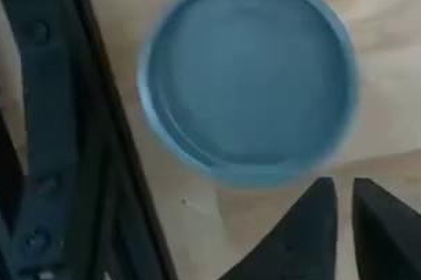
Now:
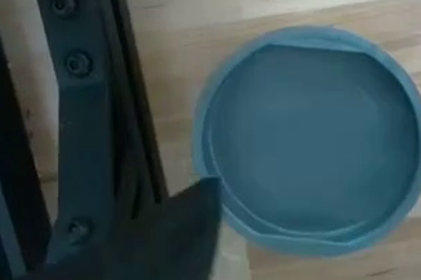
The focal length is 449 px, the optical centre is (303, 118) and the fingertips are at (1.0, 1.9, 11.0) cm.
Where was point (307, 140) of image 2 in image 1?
[247, 79]
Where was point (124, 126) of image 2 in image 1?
[87, 89]
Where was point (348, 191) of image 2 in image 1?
[288, 123]
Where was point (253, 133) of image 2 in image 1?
[197, 75]
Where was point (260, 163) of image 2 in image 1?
[206, 103]
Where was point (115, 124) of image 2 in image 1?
[76, 88]
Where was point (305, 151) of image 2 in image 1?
[246, 88]
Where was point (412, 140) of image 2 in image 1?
[339, 70]
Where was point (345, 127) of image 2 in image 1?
[279, 63]
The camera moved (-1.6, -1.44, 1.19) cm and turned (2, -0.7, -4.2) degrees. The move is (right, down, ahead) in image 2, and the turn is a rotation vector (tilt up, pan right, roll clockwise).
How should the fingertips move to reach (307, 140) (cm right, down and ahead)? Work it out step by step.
Match in image 1: (247, 79)
Lens distortion: small
Corrected for the turn = (247, 79) rotated by (-2, 0.7, 4.2) degrees = (255, 91)
Parallax in x = 255 − 307 = -52 px
Pixels from centre = 255 − 303 = -48 px
Depth = (focal length × move right − pixels from centre × move ahead) ÷ parallax = (449 × (-1.6) − (-48) × 1.19) ÷ (-52) = (-718.4 − (-57.12)) ÷ (-52) = -661.28 ÷ (-52) = 12.7 cm
Right of the camera = (x − centre x) × depth ÷ focal length = (307 − 303) × 12.7 ÷ 449 = 0.1 cm
Down from the camera = (y − centre y) × depth ÷ focal length = (140 − 118) × 12.7 ÷ 449 = 0.6 cm
From the fingertips = (right, down, depth) − fingertips = (0.1, 0.6, 12.7) − (1.0, 1.9, 11.0) = (-0.9, -1.3, 1.7) cm
Between the fingers? no
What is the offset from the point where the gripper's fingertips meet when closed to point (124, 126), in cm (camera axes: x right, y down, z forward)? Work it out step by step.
Match in image 1: (87, 89)
Lens distortion: small
Corrected for the turn = (87, 89) rotated by (-2, 0.7, 4.2) degrees = (96, 89)
Parallax in y = 89 − 126 = -37 px
Pixels from centre = 89 − 118 = -29 px
Depth = (focal length × move down − pixels from centre × move ahead) ÷ parallax = (449 × (-1.44) − (-29) × 1.19) ÷ (-37) = (-646.56 − (-34.51)) ÷ (-37) = -612.05 ÷ (-37) = 16.5 cm
Right of the camera = (x − centre x) × depth ÷ focal length = (124 − 303) × 16.5 ÷ 449 = -6.6 cm
Down from the camera = (y − centre y) × depth ÷ focal length = (126 − 118) × 16.5 ÷ 449 = 0.3 cm
From the fingertips = (right, down, depth) − fingertips = (-6.6, 0.3, 16.5) − (1.0, 1.9, 11.0) = (-7.6, -1.6, 5.5) cm
Between the fingers? no
